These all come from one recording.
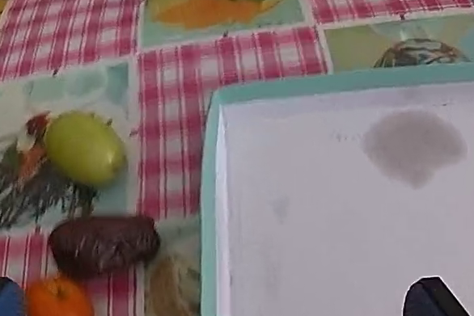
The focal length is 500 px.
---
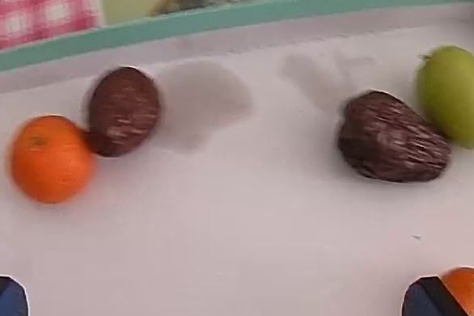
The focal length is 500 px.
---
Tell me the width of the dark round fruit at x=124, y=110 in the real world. 1.3 inches
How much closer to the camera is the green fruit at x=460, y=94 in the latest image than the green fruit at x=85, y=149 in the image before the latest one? 2.5 inches
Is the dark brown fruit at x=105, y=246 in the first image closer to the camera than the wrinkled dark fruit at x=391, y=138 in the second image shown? no
